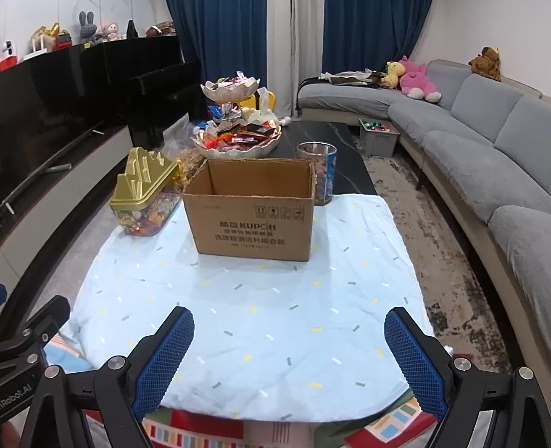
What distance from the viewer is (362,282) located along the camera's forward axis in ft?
1.50

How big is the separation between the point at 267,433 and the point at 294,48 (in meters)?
2.90

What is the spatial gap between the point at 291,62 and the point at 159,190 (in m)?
2.42

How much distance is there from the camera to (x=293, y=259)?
0.51m

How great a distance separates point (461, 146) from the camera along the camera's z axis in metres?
0.98

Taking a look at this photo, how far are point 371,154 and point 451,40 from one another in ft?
5.95

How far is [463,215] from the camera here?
928 millimetres

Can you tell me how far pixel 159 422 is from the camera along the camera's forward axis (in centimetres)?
32.2

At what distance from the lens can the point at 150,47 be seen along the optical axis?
72.60 inches

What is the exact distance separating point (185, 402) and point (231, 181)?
1.492 feet

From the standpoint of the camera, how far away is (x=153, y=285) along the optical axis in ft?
1.54

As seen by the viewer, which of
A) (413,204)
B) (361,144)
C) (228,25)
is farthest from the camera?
(228,25)

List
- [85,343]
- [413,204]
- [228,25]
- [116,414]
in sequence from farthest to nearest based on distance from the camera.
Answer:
[228,25], [413,204], [85,343], [116,414]

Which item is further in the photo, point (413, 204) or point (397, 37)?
point (397, 37)

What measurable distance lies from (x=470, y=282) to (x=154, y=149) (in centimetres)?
254.4

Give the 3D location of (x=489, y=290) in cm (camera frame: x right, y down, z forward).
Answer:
(92.2, 28.0, 80.8)

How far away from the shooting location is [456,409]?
0.04 metres

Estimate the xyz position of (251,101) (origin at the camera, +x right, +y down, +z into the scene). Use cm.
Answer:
(-15.3, -74.0, 143.1)

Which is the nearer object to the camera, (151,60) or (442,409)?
(442,409)

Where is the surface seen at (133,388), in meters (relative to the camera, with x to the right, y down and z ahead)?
(-0.046, 0.051, 0.061)

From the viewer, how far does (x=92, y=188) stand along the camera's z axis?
1342mm

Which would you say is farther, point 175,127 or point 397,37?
point 397,37

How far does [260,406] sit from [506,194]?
1061mm
